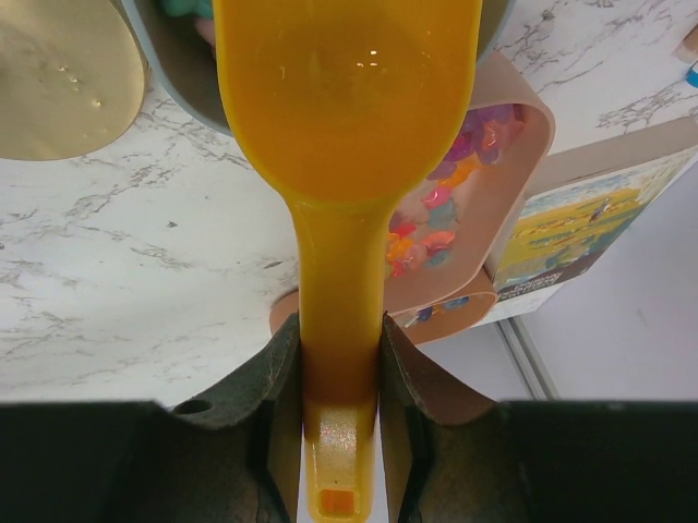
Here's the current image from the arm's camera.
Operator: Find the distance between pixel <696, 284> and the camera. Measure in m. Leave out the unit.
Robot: 0.364
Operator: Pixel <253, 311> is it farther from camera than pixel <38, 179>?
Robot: yes
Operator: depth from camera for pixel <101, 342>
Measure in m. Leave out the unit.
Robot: 0.321
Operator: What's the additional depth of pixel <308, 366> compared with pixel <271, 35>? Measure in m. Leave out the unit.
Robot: 0.031
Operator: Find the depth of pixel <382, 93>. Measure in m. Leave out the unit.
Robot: 0.094
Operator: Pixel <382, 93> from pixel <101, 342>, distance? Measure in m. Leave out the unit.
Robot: 0.314
